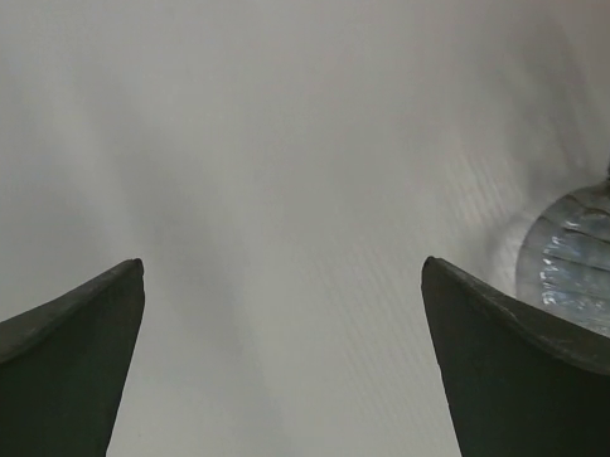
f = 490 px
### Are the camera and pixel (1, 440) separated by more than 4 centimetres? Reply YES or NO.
YES

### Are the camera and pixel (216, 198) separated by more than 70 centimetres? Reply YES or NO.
NO

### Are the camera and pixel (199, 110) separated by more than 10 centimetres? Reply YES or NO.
YES

